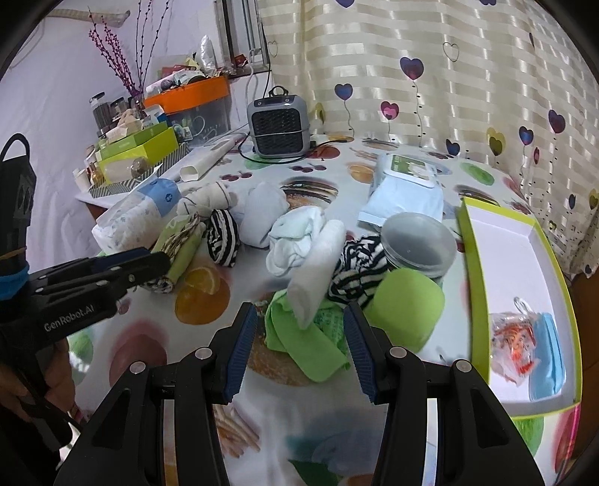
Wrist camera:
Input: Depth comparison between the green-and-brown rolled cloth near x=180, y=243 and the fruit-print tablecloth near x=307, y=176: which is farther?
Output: The fruit-print tablecloth.
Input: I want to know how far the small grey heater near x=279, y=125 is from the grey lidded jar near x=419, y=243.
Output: Roughly 35.0 cm.
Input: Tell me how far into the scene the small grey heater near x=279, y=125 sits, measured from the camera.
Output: Roughly 39.3 cm.
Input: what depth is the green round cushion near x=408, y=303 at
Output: Roughly 13.2 cm.
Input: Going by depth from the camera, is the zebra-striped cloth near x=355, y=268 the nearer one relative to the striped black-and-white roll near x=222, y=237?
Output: Yes.
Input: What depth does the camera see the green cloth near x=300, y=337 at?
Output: Roughly 17.2 cm.
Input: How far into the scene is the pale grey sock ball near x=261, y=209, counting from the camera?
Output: Roughly 25.5 cm.
